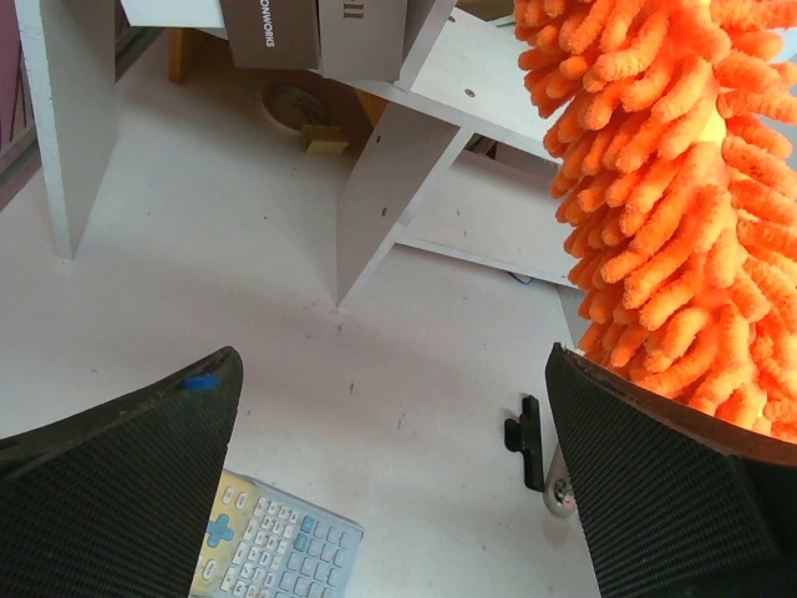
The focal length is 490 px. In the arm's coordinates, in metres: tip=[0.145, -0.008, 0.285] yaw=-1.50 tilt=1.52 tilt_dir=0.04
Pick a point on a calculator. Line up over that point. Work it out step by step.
Calculator: pixel (272, 545)
Spot straight below the gripper: (235, 526)
Error right in the picture ≈ 0.027 m
Error up in the picture ≈ -0.010 m
Picture right, in the arm's axes = (cos(yaw), sin(yaw)) = (cos(-1.50), sin(-1.50)) = (0.071, -0.997)
Picture up, in the arm's axes = (-sin(yaw), cos(yaw)) = (0.997, 0.071)
Move = error right * picture right + error up * picture up = 0.027 * (0.071, -0.997) + (-0.010) * (0.997, 0.071) = (-0.008, -0.028) m
Target = tip + move = (0.145, -0.008) + (-0.008, -0.028) = (0.137, -0.036) m
Length of the move = sqrt((-0.008)^2 + (-0.028)^2) = 0.029 m
Lined up before moving (within 0.02 m)? 0.029 >= 0.02, so no
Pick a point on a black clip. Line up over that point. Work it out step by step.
Black clip: pixel (521, 435)
Spot straight below the gripper: (235, 526)
Error right in the picture ≈ 0.270 m
Error up in the picture ≈ 0.110 m
Picture right, in the arm's axes = (cos(yaw), sin(yaw)) = (cos(-1.50), sin(-1.50)) = (0.071, -0.997)
Picture up, in the arm's axes = (-sin(yaw), cos(yaw)) = (0.997, 0.071)
Move = error right * picture right + error up * picture up = 0.270 * (0.071, -0.997) + 0.110 * (0.997, 0.071) = (0.129, -0.261) m
Target = tip + move = (0.145, -0.008) + (0.129, -0.261) = (0.274, -0.269) m
Length of the move = sqrt(0.129^2 + (-0.261)^2) = 0.291 m
Lined up before moving (within 0.02 m)? 0.291 >= 0.02, so no
